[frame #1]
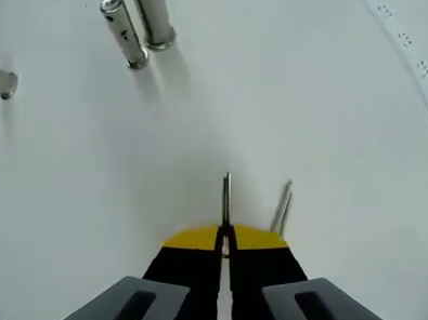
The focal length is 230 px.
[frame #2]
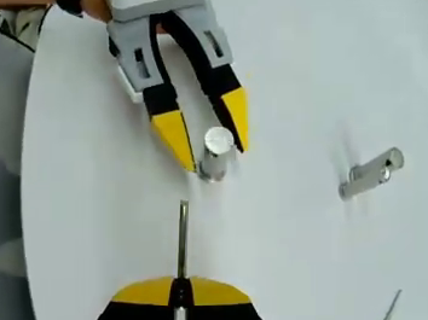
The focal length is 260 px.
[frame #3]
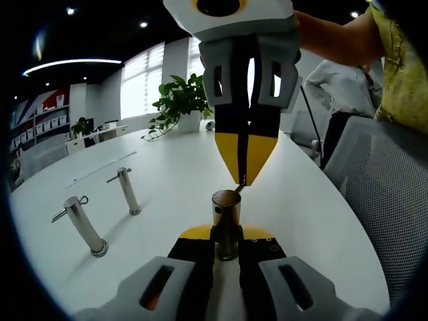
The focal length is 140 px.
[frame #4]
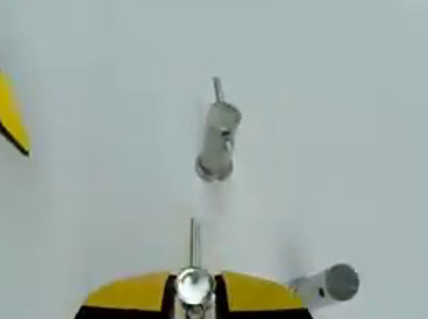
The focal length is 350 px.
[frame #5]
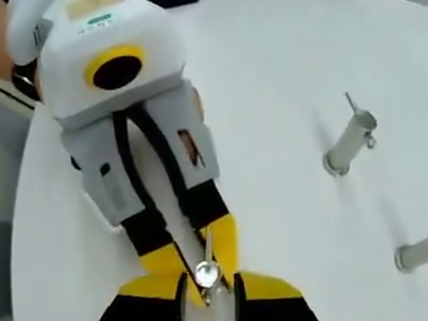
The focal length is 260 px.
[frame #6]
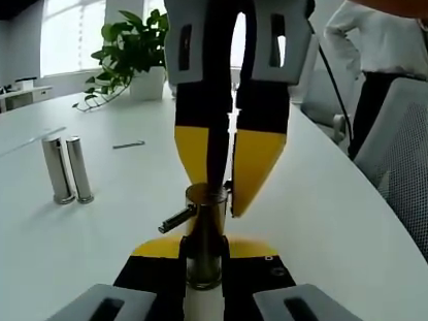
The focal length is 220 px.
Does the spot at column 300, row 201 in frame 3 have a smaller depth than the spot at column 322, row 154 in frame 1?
No
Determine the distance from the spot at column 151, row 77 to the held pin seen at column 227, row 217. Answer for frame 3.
3558 mm
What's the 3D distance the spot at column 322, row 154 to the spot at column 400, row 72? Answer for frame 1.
142 mm
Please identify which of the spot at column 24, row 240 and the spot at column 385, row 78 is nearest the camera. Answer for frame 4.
The spot at column 24, row 240
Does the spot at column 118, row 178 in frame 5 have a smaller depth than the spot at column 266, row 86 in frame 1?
Yes
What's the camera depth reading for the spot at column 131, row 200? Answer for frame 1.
145 mm
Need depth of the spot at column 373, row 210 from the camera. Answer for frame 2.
230 mm
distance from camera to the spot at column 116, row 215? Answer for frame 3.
142 mm
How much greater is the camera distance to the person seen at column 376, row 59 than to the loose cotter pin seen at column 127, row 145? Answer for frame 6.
225 mm
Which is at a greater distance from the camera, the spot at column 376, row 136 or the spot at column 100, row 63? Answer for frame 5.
The spot at column 376, row 136
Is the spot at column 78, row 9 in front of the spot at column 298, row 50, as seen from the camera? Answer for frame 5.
Yes
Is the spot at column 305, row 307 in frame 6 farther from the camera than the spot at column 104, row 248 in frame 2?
No
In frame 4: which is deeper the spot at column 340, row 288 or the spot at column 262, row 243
The spot at column 262, row 243
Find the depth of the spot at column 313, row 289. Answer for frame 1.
57 mm
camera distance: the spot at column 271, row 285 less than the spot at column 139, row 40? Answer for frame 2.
No
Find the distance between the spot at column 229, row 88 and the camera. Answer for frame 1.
154 mm
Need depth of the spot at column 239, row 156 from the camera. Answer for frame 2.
233 mm
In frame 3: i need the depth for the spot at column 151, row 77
2503 mm
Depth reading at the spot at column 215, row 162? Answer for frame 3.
333 mm
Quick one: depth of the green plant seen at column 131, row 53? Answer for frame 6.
632 mm
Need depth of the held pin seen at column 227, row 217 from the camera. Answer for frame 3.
88 mm
